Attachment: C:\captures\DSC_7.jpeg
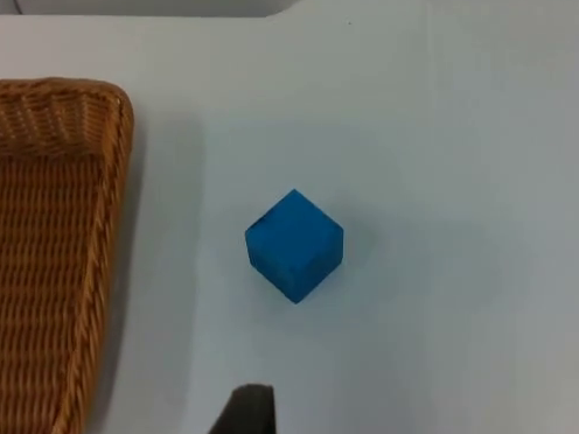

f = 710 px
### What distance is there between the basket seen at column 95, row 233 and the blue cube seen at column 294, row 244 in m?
0.133 metres.

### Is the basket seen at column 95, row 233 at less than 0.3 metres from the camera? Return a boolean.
False

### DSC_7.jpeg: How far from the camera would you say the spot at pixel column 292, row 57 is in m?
0.632 metres.

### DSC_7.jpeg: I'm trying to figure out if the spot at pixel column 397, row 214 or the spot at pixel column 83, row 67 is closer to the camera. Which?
The spot at pixel column 397, row 214.

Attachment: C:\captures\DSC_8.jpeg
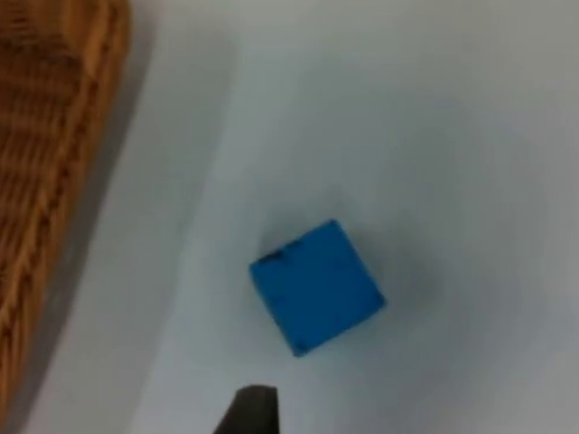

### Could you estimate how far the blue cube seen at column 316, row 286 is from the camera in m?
0.340 metres.

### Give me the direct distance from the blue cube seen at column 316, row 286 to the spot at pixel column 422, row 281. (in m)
0.080 metres.

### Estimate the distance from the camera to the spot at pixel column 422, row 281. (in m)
0.392 metres.

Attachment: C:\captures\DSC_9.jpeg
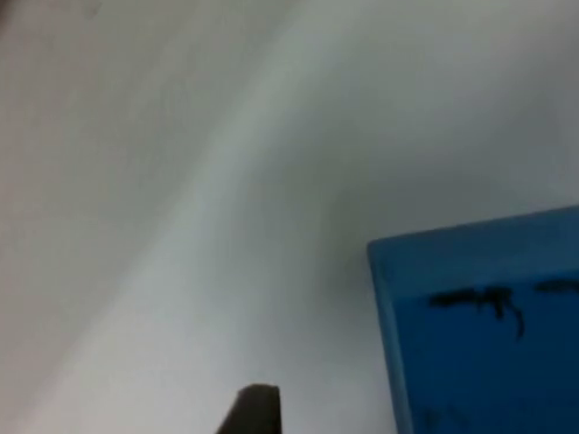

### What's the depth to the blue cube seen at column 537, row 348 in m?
0.111 metres.

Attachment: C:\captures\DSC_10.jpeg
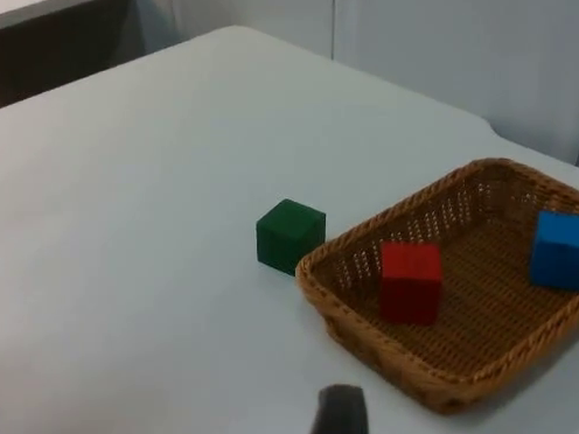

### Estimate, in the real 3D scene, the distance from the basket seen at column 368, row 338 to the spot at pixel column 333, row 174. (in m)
0.329 metres.

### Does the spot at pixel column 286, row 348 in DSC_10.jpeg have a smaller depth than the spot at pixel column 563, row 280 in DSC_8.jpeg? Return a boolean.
False

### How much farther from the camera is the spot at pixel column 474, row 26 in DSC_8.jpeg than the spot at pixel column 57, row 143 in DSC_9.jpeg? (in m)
0.273 metres.

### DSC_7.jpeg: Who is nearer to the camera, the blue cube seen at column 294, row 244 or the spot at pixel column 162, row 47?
The blue cube seen at column 294, row 244.

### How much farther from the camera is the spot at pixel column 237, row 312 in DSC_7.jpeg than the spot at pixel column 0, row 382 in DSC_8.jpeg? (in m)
0.183 metres.

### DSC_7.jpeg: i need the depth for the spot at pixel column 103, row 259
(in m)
0.475 metres.

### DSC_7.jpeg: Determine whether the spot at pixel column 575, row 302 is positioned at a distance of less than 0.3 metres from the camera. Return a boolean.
False

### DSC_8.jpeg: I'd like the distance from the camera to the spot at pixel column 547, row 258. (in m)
0.396 metres.

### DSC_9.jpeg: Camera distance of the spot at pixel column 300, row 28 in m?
0.156 metres.

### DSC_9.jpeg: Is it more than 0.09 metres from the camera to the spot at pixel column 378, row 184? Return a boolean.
True

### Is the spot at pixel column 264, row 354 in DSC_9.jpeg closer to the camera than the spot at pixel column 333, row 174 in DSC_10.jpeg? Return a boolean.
True

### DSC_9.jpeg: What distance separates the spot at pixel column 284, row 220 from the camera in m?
0.161 metres.

